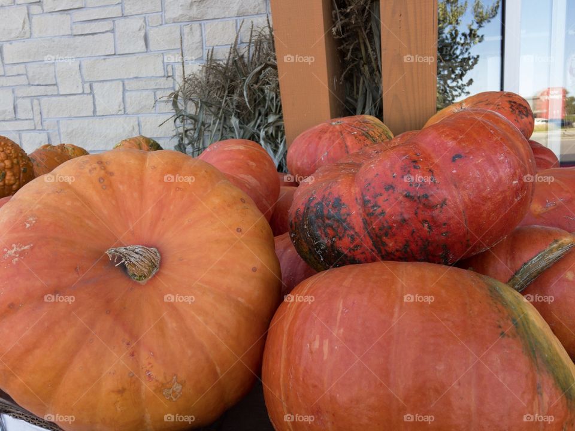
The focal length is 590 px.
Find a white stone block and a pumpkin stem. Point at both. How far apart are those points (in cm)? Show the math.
White stone block: pixel (58, 48), depth ≈ 222.9 cm
Pumpkin stem: pixel (137, 261), depth ≈ 63.3 cm
Gap across the image ≈ 97.5 cm
Depth gap = 222.9 - 63.3 = 159.6 cm
Distance = √(gap across the image² + depth gap²) = √(97.5² + 159.6²) = 187.0 cm
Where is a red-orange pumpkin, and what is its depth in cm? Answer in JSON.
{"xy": [417, 196], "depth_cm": 63.3}
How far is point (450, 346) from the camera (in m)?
0.56
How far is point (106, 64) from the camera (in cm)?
219.2
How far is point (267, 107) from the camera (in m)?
1.75
